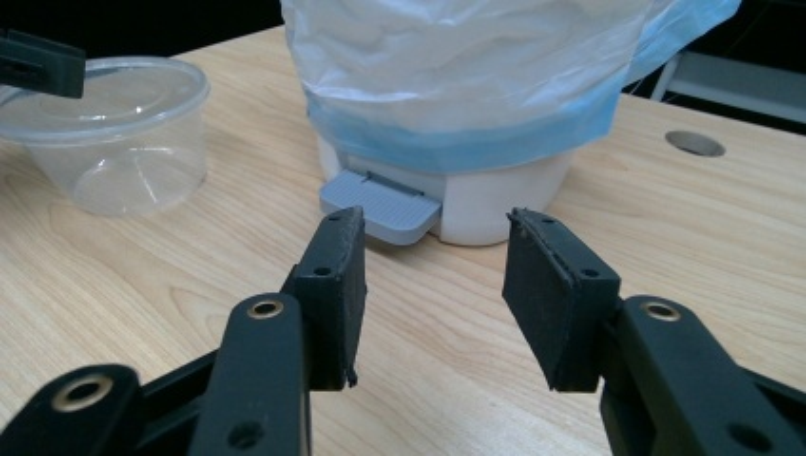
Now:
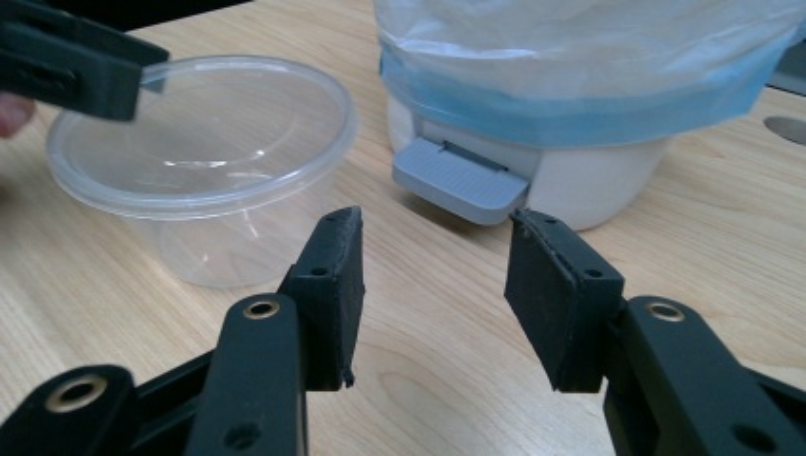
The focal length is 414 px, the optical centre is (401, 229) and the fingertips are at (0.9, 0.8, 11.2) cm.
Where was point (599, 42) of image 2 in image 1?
[467, 85]
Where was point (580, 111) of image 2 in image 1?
[466, 141]
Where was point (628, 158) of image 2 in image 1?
[521, 177]
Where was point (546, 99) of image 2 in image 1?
[436, 133]
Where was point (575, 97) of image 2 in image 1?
[458, 130]
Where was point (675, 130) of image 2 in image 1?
[550, 151]
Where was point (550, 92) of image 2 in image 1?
[438, 126]
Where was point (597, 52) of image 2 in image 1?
[467, 92]
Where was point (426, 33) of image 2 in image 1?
[334, 80]
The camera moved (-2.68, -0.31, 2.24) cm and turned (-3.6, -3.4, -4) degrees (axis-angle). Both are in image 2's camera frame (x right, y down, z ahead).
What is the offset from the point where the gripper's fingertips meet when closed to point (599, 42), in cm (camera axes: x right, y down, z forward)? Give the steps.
In image 1: (467, 85)
Lens distortion: small
Corrected for the turn = (467, 85) rotated by (3.6, 3.4, 4) degrees = (506, 59)
Disparity in x = 506 - 599 = -93 px
Pixels from centre = 506 - 401 = 105 px
Depth = (focal length * move right - pixels from centre * move ahead) / disparity = (414 * (-2.68) - 105 * 2.24) / (-93) = (-1109.52 - 235.2) / (-93) = -1344.72 / (-93) = 14.5 cm
Right of the camera = (x - centre x) * depth / focal length = (599 - 401) * 14.5 / 414 = 6.9 cm
Down from the camera = (y - centre y) * depth / focal length = (42 - 229) * 14.5 / 414 = -6.5 cm
From the fingertips = (right, down, depth) - fingertips = (6.9, -6.5, 14.5) - (0.9, 0.8, 11.2) = (6.0, -7.3, 3.3) cm
Between the fingers? no
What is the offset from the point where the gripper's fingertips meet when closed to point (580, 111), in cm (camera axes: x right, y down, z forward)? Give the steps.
In image 1: (466, 141)
Lens distortion: small
Corrected for the turn = (466, 141) rotated by (3.6, 3.4, 4) degrees = (500, 118)
Disparity in x = 500 - 580 = -80 px
Pixels from centre = 500 - 401 = 99 px
Depth = (focal length * move right - pixels from centre * move ahead) / disparity = (414 * (-2.68) - 99 * 2.24) / (-80) = (-1109.52 - 221.76) / (-80) = -1331.28 / (-80) = 16.6 cm
Right of the camera = (x - centre x) * depth / focal length = (580 - 401) * 16.6 / 414 = 7.2 cm
Down from the camera = (y - centre y) * depth / focal length = (111 - 229) * 16.6 / 414 = -4.7 cm
From the fingertips = (right, down, depth) - fingertips = (7.2, -4.7, 16.6) - (0.9, 0.8, 11.2) = (6.3, -5.5, 5.4) cm
Between the fingers? no
